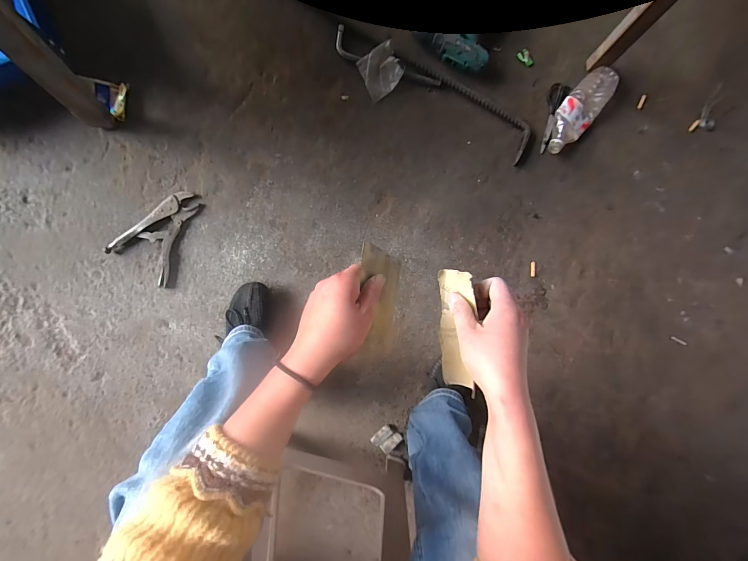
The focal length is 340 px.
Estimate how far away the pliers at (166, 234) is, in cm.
74.3
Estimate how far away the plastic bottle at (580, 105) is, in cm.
77.7
